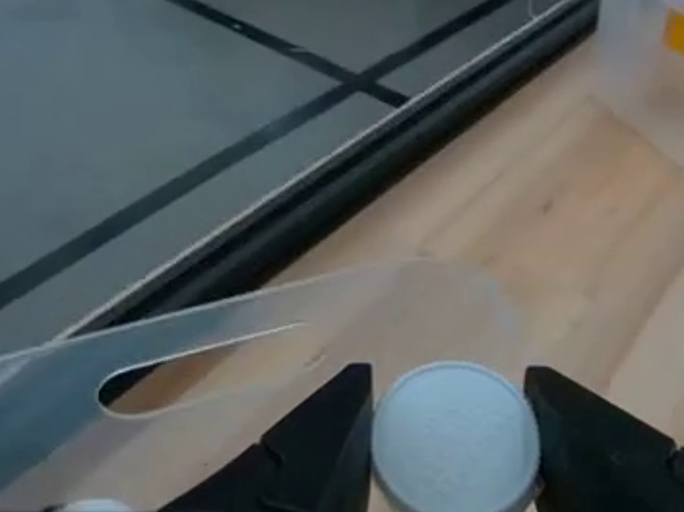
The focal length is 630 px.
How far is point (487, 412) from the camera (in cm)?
9.7
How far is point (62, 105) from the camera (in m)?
1.840
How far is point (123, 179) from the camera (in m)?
1.628
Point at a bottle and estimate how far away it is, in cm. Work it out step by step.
Pixel: (450, 447)
Edges: (381, 493), (528, 504)
Size in pixels = sqrt((528 - 381)^2 + (504 - 493)^2) = 147 px
True size ≈ 2.1 cm
Depth = focal length * true size / size in pixels = 630 * 2.1 / 147 = 9.0 cm
